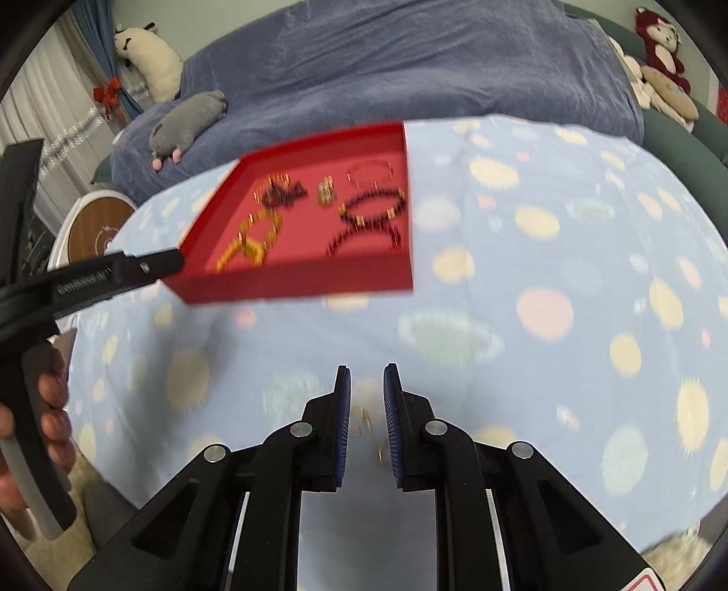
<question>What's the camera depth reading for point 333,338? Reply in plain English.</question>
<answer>Relative to the camera, point 333,338 sits at a depth of 20.6 cm.</answer>
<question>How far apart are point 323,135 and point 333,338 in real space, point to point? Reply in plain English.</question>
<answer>Straight-line distance, point 323,135 to point 333,338: 28.2 cm.</answer>
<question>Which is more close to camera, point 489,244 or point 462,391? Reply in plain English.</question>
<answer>Out of point 489,244 and point 462,391, closest to the camera is point 462,391.</answer>
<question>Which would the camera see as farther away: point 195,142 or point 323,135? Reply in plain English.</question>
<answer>Comparing point 195,142 with point 323,135, the object at greater depth is point 195,142.</answer>
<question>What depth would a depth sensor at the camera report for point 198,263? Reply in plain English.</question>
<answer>Seen from the camera, point 198,263 lies at a depth of 28.1 cm.</answer>
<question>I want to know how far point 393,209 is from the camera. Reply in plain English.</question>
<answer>The picture puts point 393,209 at a depth of 26.8 cm.</answer>
